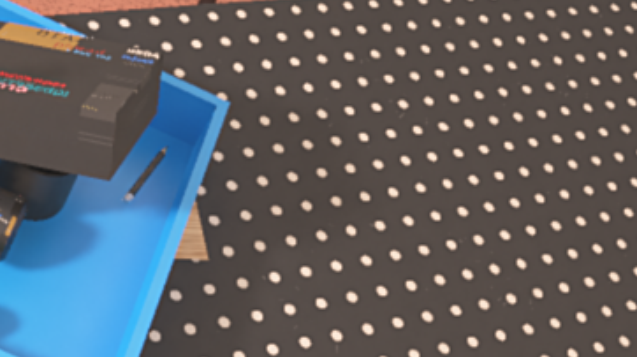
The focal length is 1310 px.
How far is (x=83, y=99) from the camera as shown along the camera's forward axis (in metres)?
1.134

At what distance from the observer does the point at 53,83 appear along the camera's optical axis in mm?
1156

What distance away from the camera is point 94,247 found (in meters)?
1.284

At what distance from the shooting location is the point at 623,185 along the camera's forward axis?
1.674m

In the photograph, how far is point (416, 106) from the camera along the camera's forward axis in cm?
160.5

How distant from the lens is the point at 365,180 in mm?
1497

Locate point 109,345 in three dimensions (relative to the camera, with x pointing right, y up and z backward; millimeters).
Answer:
(-197, -159, -1224)

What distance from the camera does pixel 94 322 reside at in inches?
48.50

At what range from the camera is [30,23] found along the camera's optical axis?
4.373 feet

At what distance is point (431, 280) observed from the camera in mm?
1449
